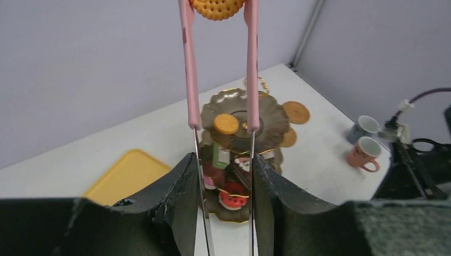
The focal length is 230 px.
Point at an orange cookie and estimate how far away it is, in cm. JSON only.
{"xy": [226, 124], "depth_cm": 44.4}
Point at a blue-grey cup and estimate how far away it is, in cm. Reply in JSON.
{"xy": [365, 128], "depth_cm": 71.0}
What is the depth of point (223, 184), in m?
0.55
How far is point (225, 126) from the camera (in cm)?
43.9
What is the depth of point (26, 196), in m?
0.55
